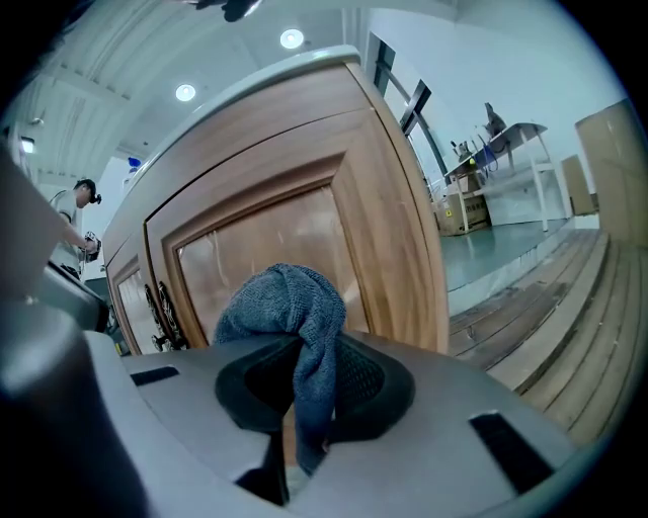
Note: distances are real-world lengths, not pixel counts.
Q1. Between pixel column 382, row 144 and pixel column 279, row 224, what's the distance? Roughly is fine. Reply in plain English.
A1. 9 cm

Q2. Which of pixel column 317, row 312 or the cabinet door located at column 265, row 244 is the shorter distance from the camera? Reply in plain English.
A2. Pixel column 317, row 312 is closer to the camera.

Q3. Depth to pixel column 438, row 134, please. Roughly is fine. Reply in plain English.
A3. Somewhere near 201 cm.

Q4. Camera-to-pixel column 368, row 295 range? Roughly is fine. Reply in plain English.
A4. I'd say 10 cm.

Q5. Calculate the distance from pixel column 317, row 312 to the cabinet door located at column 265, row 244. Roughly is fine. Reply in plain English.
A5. Straight line: 6 cm.

